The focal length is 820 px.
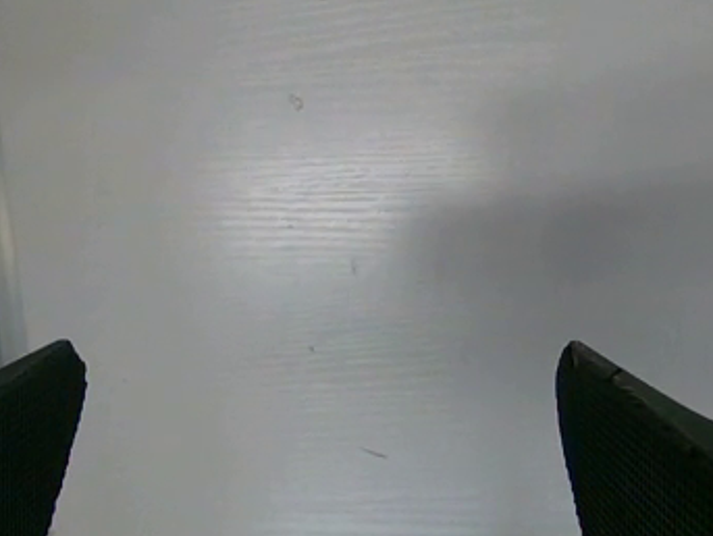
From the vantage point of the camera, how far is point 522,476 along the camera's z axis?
0.38 m

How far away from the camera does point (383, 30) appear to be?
0.37m

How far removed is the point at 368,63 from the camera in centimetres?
36.9

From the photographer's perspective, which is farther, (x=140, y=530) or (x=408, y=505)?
(x=140, y=530)

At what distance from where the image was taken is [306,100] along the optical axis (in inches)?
14.80

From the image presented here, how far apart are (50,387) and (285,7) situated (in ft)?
0.92

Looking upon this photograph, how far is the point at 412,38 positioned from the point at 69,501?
290mm

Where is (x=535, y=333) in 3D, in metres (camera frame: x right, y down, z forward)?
(0.080, 0.029, 0.369)

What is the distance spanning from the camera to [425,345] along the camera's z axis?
0.38 meters

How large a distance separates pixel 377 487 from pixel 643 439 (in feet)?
0.99

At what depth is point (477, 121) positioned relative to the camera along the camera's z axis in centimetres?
36.3

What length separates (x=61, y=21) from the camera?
1.292 ft

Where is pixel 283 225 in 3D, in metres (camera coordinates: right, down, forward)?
(-0.034, -0.020, 0.385)

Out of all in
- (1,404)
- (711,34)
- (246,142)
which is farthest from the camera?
(246,142)

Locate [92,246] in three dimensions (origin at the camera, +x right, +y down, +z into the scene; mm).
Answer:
(-131, -11, 404)

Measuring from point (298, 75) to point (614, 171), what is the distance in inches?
5.81

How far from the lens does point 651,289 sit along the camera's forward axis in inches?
14.07

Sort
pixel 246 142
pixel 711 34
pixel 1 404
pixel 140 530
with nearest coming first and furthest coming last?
pixel 1 404 → pixel 711 34 → pixel 246 142 → pixel 140 530

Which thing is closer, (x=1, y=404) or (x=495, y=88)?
(x=1, y=404)

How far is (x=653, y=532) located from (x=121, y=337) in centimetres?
34.3

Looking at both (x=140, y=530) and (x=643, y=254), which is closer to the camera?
(x=643, y=254)

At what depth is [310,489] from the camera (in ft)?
1.30

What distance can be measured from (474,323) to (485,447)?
0.06 m
